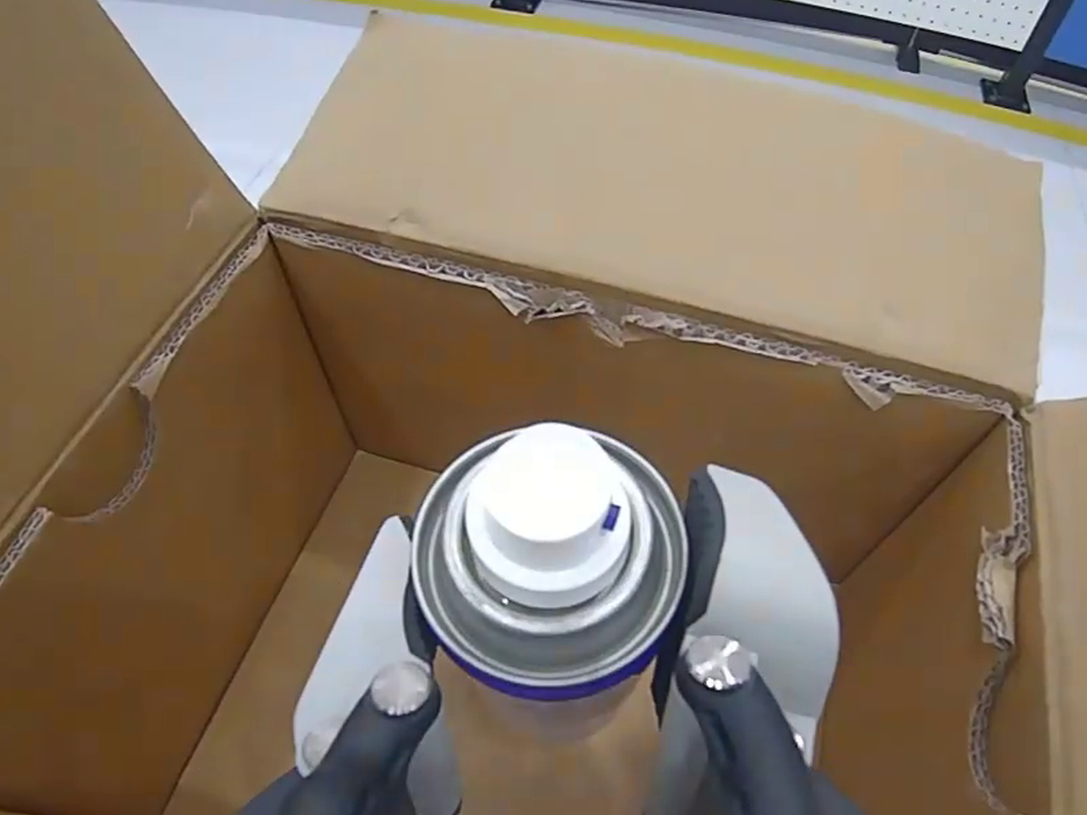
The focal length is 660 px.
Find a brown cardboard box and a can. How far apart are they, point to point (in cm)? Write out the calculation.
Brown cardboard box: at (75, 431), depth ≈ 21.0 cm
Can: at (546, 545), depth ≈ 8.5 cm
Gap in the image plane ≈ 16.2 cm
Depth gap = 21.0 - 8.5 = 12.5 cm
Total distance = sqrt(gap in the image plane^2 + depth gap^2) = sqrt(16.2^2 + 12.5^2) = 20.5 cm
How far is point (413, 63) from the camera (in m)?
0.288
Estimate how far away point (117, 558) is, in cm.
23.5
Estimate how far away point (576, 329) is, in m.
0.264
